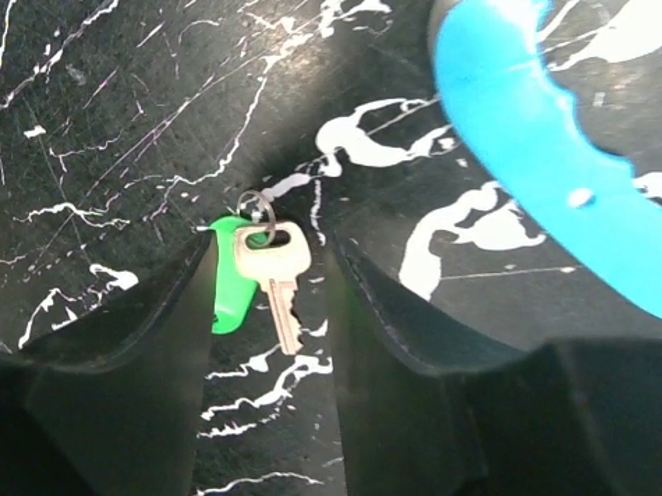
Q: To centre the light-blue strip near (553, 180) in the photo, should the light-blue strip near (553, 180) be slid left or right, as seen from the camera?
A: left
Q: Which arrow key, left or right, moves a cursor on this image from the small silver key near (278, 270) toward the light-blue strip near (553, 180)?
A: right
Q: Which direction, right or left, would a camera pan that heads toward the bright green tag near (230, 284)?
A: left
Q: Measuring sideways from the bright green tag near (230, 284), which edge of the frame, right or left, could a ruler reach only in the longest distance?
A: right
